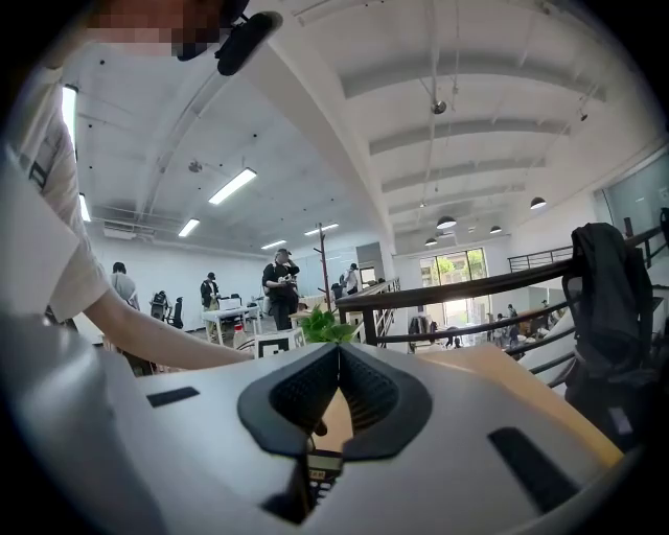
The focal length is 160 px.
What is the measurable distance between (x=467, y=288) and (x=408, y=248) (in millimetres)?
7149

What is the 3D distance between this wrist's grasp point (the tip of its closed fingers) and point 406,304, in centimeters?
75.5

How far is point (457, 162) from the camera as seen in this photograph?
10.672ft

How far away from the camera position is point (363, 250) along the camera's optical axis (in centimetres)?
654.5

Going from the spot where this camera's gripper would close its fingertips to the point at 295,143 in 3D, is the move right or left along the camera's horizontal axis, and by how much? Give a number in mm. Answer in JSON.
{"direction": "left", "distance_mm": 791}

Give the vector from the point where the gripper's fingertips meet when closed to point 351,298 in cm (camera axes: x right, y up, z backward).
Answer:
(9.1, -12.7, -76.5)

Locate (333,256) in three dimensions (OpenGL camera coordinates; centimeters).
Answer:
(-12.1, 41.3, -676.3)

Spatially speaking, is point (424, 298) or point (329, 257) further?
point (329, 257)

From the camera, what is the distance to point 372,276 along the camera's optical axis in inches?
255.53

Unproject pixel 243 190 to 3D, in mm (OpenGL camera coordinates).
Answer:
(-2480, 1999, -3603)

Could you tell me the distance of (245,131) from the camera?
1.97 meters

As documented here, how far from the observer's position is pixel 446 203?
189.43 inches

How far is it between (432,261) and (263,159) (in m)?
7.72

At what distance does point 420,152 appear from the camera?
299.2 centimetres

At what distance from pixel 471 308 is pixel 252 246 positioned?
1012.4 cm

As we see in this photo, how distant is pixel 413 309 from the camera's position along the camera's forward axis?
22.258 feet

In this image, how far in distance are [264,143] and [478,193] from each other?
6700 millimetres

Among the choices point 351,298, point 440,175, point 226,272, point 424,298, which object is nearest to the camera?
point 424,298

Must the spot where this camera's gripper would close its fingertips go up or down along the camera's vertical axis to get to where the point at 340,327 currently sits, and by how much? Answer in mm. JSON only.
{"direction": "down", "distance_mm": 190}

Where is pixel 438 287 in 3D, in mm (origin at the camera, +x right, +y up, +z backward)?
(508, -109, -709)

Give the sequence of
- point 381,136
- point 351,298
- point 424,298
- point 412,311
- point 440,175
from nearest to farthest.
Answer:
point 424,298, point 351,298, point 381,136, point 440,175, point 412,311

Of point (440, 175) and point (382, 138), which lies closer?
point (382, 138)

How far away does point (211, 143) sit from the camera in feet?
6.41

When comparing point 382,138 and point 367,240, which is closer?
point 382,138

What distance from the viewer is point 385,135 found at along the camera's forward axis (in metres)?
2.61

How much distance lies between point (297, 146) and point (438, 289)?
3391 millimetres

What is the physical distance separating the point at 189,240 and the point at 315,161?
197.53 inches
